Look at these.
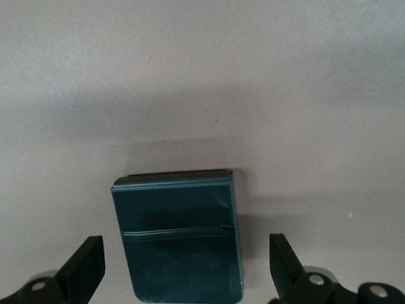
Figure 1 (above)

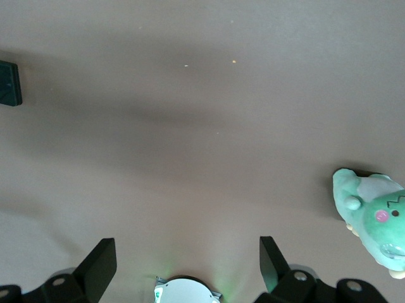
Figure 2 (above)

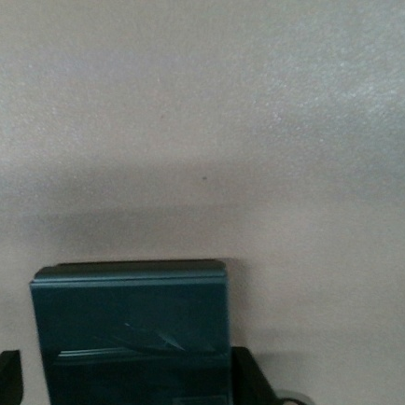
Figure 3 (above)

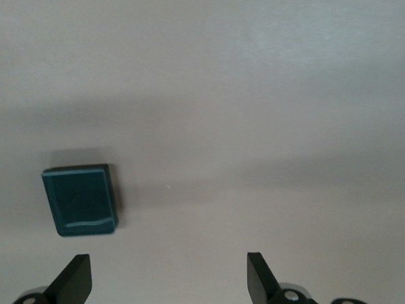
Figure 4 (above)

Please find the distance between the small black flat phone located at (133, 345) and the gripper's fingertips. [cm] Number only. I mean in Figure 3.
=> 4.1
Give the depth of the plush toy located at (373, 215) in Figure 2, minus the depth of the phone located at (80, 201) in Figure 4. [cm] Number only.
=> 6.0
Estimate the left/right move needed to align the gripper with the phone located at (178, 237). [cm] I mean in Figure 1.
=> 0.5 to the left
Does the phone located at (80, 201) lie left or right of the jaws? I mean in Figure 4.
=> left
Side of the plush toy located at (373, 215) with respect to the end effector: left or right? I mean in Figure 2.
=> right
